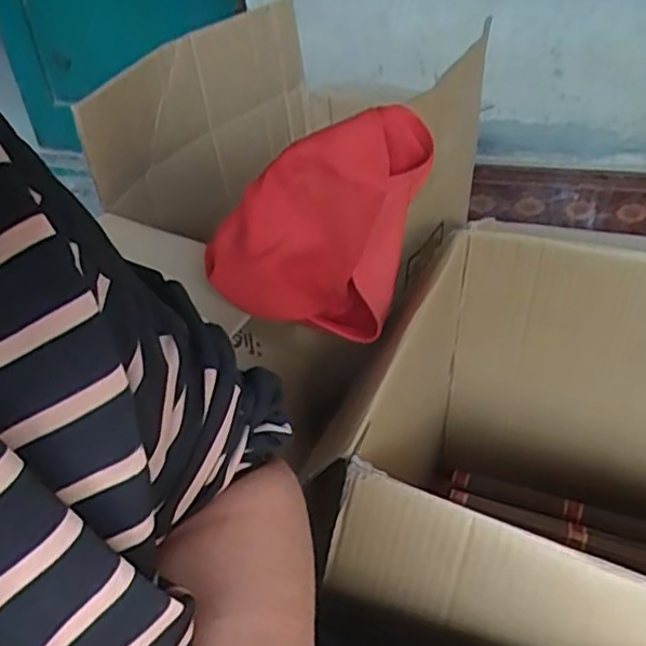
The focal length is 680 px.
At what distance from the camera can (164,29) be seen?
1155mm

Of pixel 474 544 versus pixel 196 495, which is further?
pixel 474 544

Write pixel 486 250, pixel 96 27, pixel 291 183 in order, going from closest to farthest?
pixel 291 183 < pixel 486 250 < pixel 96 27

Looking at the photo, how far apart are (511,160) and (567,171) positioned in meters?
0.12

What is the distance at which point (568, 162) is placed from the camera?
1.23 meters

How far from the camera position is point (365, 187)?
1.922ft

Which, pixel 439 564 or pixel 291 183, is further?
pixel 291 183

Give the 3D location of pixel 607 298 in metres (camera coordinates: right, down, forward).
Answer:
(0.282, -0.024, 0.673)

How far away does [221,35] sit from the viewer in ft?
3.35

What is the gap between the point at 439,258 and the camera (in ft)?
2.31

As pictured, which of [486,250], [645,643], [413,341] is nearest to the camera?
[645,643]

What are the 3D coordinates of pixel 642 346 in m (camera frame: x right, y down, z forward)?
(0.330, 0.024, 0.703)

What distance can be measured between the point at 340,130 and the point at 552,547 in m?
0.39

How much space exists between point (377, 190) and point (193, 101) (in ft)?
1.45

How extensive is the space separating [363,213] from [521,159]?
32.01 inches

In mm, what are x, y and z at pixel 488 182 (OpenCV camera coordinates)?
(317, -269, 1299)

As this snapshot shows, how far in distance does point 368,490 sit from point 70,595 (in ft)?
1.06

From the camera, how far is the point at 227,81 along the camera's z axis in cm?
104.1

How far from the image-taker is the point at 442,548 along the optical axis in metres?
0.45

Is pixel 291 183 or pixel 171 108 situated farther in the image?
pixel 171 108

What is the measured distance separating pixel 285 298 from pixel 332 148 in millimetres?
138

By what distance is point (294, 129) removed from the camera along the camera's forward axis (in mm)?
1026

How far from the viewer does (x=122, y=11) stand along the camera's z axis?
1.13 meters
